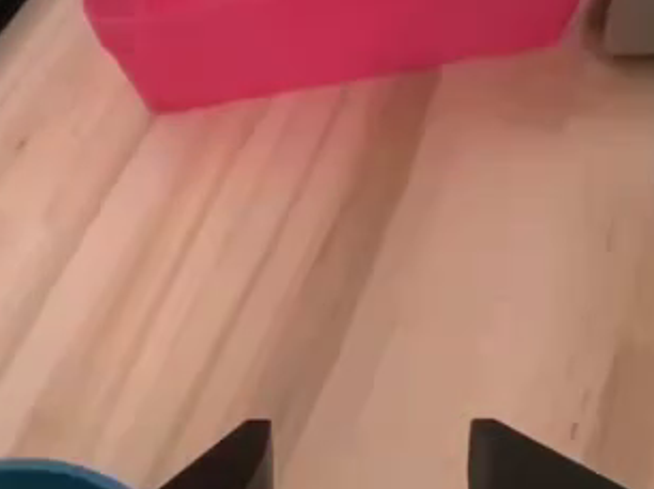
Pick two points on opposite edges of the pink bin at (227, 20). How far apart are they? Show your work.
Physical size ≈ 24.2 cm
Edge pixels: (95, 27), (565, 27)
Size in pixels = 565 − 95 = 470 px
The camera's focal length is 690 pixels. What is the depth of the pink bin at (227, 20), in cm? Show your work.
Distance = focal length × physical size / size in pixels = 690 × 24.2 / 470 = 35.5 cm
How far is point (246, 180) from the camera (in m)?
0.355
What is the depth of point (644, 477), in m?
0.269
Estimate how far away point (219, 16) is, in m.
0.328
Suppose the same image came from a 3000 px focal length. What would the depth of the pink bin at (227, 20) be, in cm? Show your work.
Distance = focal length × physical size / size in pixels = 3000 × 24.2 / 470 = 154.5 cm
